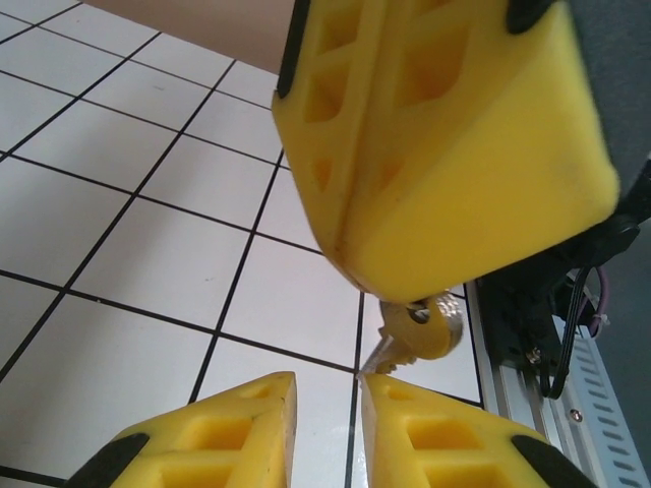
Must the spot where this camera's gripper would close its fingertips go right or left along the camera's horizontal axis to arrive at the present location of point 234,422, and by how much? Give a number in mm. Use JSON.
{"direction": "left", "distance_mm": 17}

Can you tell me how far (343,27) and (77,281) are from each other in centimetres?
26.0

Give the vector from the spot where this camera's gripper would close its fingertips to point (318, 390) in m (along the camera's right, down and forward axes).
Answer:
(-0.004, 0.061, 0.171)

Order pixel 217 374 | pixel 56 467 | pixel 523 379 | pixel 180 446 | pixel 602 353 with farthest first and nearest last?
pixel 602 353 > pixel 523 379 > pixel 217 374 > pixel 56 467 > pixel 180 446

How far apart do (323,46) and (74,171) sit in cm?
32.2

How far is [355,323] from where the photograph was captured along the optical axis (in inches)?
12.16

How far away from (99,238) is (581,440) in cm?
38.6

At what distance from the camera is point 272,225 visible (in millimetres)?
350

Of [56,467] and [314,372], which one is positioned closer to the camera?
[56,467]

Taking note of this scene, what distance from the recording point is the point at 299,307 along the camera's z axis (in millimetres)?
303

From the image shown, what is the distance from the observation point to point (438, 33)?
2.05 inches

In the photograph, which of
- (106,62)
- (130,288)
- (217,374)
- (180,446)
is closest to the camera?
(180,446)

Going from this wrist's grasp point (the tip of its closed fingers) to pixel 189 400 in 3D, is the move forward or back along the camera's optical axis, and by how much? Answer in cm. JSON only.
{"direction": "forward", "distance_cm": 14.2}

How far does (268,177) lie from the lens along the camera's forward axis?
1.285 ft

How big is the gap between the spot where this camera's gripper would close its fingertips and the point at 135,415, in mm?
176

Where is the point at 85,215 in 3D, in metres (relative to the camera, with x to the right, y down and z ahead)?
(-0.177, -0.023, 0.298)

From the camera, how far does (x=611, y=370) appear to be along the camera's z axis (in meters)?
0.361

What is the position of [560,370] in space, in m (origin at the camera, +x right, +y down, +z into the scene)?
(0.183, 0.096, 0.307)

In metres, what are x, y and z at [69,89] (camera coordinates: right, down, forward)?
(-0.246, -0.152, 0.386)

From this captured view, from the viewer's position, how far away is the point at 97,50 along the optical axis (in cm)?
44.5

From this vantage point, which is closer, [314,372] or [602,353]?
[314,372]

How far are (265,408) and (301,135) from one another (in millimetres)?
49

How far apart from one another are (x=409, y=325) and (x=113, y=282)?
25.3 centimetres

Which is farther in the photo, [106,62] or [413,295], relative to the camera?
[106,62]

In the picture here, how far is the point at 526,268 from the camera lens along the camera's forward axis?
351 millimetres

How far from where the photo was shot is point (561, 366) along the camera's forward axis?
1.013 ft

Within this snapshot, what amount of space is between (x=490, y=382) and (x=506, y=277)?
103 mm
